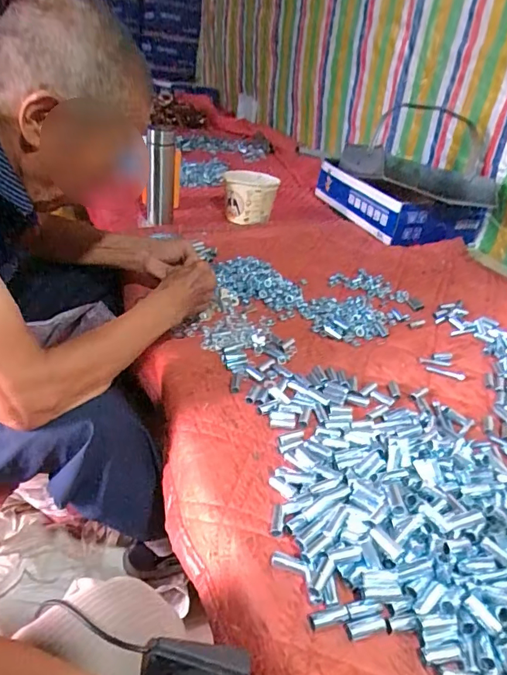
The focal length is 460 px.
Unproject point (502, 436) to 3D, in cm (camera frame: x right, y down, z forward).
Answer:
(34.4, 13.6, 63.1)

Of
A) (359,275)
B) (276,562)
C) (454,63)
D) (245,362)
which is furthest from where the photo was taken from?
(454,63)

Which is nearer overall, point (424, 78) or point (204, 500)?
point (204, 500)

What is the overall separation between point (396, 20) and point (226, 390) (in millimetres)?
1432

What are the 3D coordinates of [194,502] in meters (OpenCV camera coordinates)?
(-0.067, 0.187, 0.519)

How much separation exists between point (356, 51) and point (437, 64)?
1.447 ft

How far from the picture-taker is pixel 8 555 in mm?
826

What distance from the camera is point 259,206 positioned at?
1.17 m

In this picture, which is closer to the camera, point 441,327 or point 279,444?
point 279,444

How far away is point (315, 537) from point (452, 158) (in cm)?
127.6

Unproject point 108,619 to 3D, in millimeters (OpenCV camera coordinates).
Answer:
(-108, 211, 340)

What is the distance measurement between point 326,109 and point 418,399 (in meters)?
1.69

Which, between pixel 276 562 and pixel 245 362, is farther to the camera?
pixel 245 362

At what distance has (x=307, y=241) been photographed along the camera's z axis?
106.4 cm

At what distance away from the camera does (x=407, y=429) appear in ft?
1.97

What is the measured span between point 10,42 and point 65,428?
433 millimetres

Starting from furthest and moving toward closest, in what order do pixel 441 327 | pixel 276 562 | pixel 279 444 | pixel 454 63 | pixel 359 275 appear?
pixel 454 63 > pixel 359 275 > pixel 441 327 > pixel 279 444 > pixel 276 562

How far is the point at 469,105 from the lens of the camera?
1237mm

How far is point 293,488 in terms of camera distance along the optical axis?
512 mm

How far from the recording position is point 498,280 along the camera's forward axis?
1086 millimetres

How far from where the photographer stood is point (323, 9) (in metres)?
1.87

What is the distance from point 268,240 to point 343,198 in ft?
1.19

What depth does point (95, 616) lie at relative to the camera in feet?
1.12
